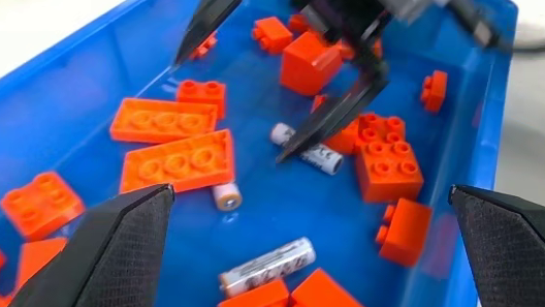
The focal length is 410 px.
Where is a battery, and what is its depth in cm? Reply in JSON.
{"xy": [267, 266], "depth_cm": 18.4}
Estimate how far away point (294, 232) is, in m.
0.21
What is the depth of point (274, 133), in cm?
24.4
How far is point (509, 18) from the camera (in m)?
0.27
